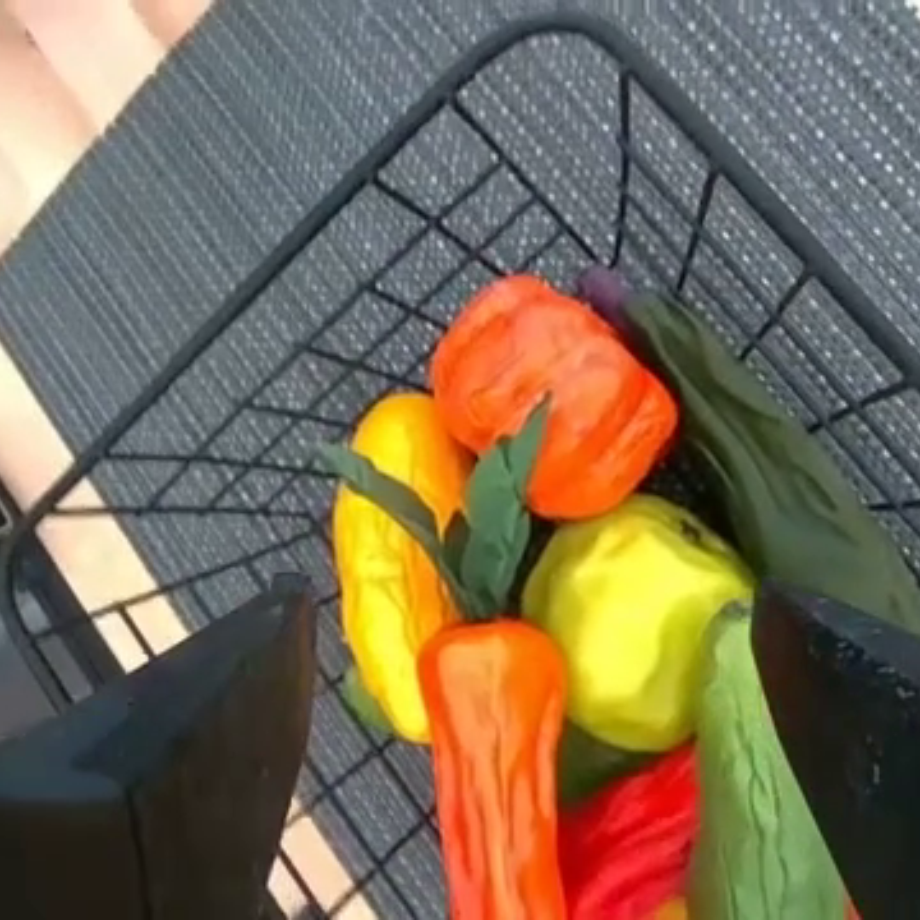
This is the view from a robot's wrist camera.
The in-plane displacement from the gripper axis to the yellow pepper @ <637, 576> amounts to 4 cm right and 5 cm down.
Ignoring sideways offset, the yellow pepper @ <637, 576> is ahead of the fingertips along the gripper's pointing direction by 11 cm.
